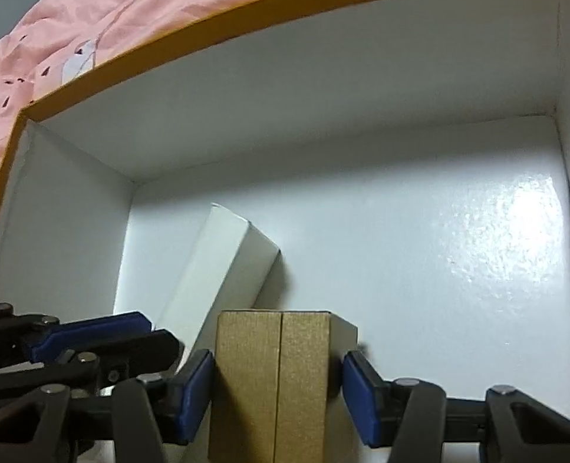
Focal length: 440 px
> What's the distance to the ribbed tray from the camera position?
not in frame
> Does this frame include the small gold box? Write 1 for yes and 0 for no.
1
